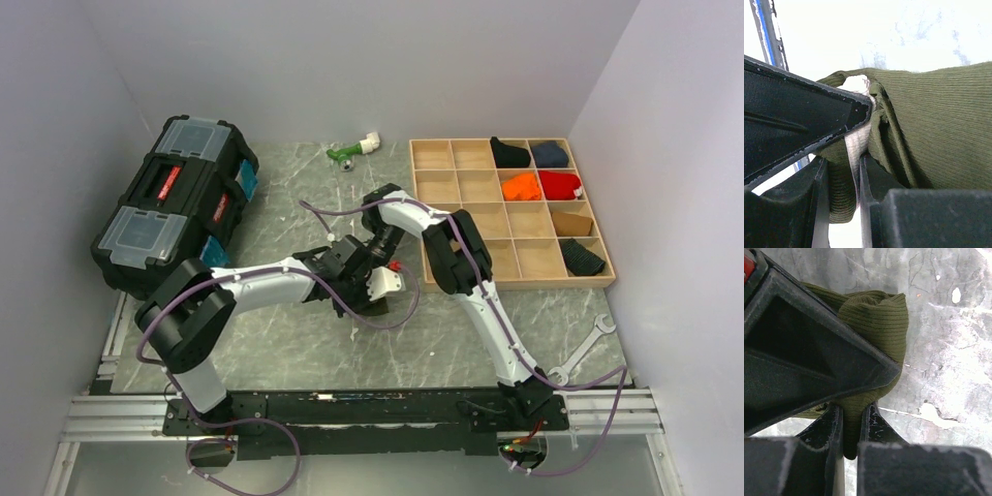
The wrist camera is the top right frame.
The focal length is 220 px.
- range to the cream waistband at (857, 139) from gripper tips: 3 centimeters
